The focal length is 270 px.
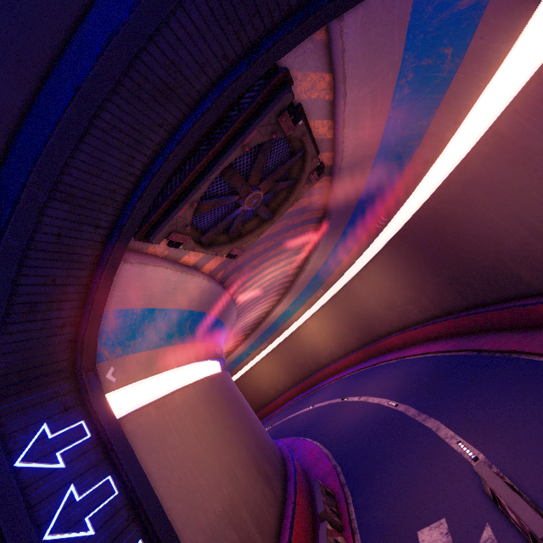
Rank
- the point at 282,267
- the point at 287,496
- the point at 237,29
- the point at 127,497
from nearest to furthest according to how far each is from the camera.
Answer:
the point at 237,29, the point at 127,497, the point at 287,496, the point at 282,267

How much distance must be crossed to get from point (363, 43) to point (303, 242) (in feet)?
48.6

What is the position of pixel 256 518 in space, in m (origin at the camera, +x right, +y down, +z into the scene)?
(-0.52, 8.59, 9.43)

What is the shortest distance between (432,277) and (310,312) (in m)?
19.2

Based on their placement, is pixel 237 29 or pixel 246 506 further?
pixel 246 506

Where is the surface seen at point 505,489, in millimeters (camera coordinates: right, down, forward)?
(5398, 5045, 6270)

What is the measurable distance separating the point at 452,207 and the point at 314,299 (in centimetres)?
2103

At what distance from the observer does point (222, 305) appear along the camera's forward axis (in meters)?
16.5

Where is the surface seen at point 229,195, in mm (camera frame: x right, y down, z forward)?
(-1392, -2517, 9000)

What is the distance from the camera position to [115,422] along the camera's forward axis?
6.82 meters

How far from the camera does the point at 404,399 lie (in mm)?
15852

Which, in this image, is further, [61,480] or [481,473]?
[481,473]

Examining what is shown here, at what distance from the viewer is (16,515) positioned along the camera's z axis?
460cm

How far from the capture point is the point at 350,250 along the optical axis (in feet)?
74.7

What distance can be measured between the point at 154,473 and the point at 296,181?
35.7 feet

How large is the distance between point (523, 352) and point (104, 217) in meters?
16.3

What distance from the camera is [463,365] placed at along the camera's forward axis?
47.5 feet

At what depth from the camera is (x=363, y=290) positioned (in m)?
25.7

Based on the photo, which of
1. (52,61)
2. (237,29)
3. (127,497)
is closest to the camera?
(52,61)

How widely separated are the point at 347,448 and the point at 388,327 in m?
13.1

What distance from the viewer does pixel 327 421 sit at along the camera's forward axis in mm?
21969

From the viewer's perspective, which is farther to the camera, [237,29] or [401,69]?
[401,69]

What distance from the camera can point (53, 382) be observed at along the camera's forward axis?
6.46 metres
